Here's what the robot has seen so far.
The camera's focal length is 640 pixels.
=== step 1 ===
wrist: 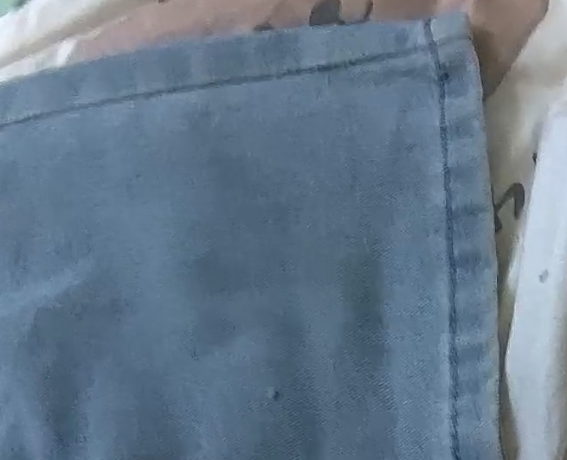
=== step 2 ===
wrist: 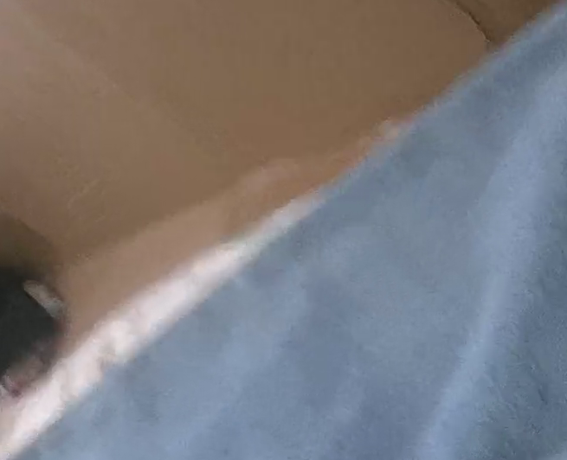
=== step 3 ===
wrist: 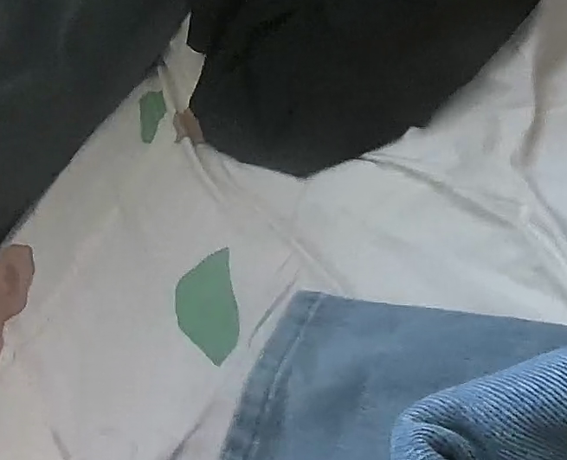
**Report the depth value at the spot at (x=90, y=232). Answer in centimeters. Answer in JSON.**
{"result_cm": 52.3}

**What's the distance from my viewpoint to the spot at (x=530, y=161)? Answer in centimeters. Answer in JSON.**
{"result_cm": 39.9}

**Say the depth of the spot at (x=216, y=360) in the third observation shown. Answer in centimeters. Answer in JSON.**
{"result_cm": 42.1}

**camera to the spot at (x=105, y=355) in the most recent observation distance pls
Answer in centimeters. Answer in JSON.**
{"result_cm": 46.3}

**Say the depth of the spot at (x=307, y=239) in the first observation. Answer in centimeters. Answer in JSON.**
{"result_cm": 23.5}

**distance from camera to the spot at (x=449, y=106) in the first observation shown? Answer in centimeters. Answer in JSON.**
{"result_cm": 22.5}

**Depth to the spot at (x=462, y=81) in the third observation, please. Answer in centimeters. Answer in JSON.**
{"result_cm": 42.2}

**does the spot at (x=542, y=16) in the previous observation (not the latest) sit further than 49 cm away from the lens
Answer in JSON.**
{"result": false}

